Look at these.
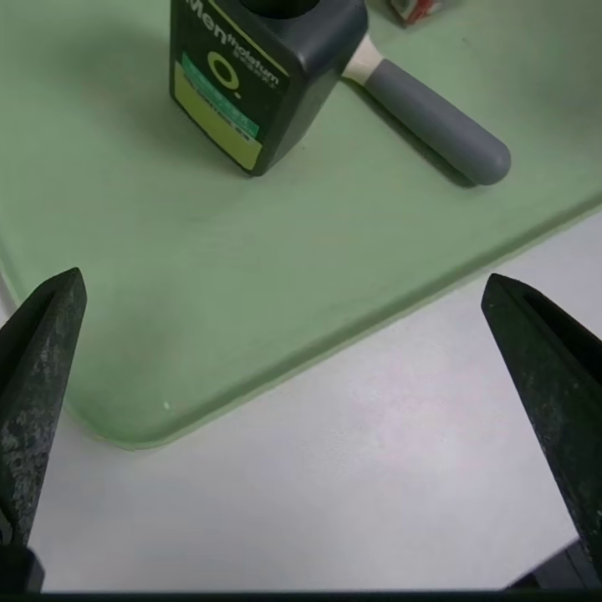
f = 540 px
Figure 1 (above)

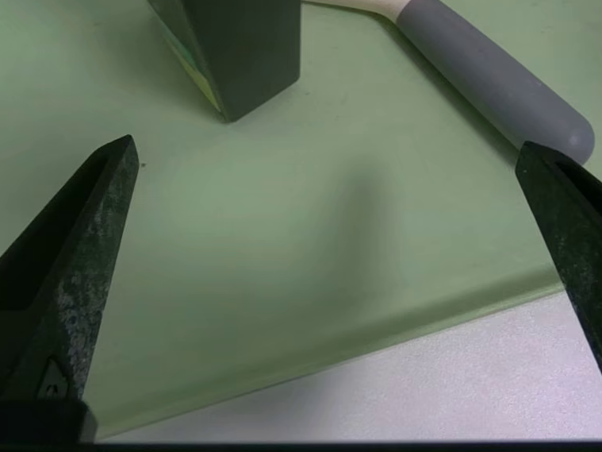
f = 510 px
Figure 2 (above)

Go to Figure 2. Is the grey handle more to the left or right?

right

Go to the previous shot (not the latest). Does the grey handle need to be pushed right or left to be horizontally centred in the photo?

left

